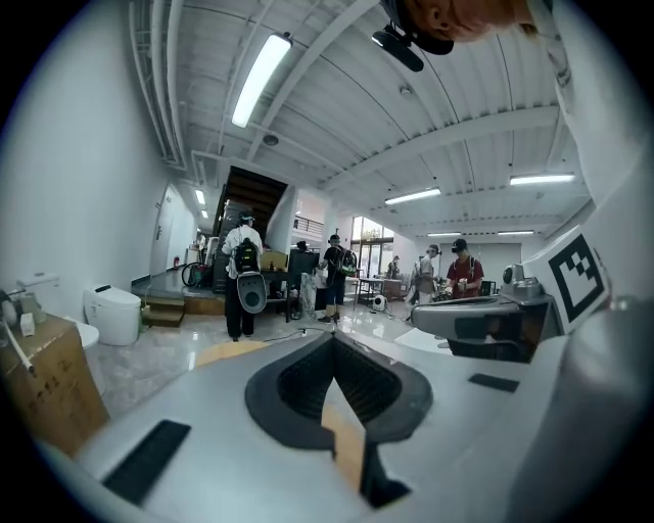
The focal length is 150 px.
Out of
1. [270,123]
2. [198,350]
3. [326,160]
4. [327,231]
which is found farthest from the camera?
[327,231]

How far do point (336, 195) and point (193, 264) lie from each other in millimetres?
3390

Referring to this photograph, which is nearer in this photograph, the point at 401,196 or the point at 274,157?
the point at 274,157

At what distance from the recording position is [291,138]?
6.244 ft

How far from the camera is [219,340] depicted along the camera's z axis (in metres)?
1.418

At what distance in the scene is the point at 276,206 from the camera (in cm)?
359.1

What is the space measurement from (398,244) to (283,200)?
4.017 metres

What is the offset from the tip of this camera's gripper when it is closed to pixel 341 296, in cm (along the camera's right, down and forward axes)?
(21.5, 63.0, 253.9)

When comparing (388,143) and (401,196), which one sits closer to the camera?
(388,143)

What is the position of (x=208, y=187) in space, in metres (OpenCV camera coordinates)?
(-2.940, -1.730, 3.010)

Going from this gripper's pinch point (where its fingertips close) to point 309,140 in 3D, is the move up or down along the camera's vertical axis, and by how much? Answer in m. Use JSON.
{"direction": "up", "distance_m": 1.794}

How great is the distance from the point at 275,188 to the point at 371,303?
12.422ft

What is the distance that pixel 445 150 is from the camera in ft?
5.335

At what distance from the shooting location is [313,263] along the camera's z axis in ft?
10.797

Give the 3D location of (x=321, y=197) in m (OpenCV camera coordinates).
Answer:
(-0.176, -1.369, 3.349)

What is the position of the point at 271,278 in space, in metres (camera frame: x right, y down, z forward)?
(-0.855, 0.303, 2.186)

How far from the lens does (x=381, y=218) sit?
4.480 metres

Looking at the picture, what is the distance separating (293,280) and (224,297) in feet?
4.427

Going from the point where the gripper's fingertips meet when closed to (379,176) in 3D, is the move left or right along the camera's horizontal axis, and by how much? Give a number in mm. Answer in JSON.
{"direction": "right", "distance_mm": 950}

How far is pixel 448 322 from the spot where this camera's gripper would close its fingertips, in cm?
10.4

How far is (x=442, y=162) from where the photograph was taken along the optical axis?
1.888 m

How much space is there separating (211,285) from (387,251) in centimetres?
490.7

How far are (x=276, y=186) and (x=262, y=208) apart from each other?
0.669 m

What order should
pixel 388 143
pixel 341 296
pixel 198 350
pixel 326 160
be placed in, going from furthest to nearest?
pixel 341 296 → pixel 326 160 → pixel 388 143 → pixel 198 350

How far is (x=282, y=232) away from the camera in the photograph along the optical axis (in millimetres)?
3234

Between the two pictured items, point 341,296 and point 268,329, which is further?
point 341,296

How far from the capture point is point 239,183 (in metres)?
2.694
